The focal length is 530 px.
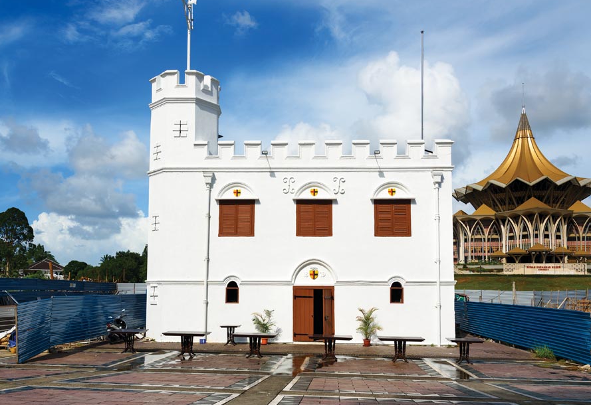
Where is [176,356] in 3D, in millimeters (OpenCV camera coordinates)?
(-3909, 5056, 17185)

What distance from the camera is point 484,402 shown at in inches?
410

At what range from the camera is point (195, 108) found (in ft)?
71.7

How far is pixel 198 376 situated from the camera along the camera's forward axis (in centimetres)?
1346

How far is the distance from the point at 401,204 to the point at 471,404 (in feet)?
37.8

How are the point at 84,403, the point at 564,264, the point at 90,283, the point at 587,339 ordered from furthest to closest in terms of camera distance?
the point at 564,264
the point at 90,283
the point at 587,339
the point at 84,403

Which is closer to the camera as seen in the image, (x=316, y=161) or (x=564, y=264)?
(x=316, y=161)

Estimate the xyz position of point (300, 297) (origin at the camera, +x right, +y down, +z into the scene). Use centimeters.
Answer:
(21, 371, 2050)

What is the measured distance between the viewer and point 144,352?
1812 centimetres

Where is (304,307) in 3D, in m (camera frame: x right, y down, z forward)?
(0.36, 4.09, 20.45)

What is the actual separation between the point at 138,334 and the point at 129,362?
266 inches

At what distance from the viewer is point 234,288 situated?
20.7 meters

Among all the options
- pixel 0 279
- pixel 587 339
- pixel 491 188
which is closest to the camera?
pixel 587 339

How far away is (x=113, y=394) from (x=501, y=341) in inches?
638

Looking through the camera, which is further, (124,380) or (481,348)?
(481,348)

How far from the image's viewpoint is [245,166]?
69.9 ft

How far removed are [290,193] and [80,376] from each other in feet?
35.0

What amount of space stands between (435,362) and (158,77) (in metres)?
15.5

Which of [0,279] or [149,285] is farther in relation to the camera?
[0,279]

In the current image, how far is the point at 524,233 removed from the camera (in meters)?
71.2

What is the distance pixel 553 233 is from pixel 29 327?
2715 inches

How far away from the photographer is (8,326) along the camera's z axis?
71.2 feet

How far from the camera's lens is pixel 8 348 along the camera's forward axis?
17916 millimetres
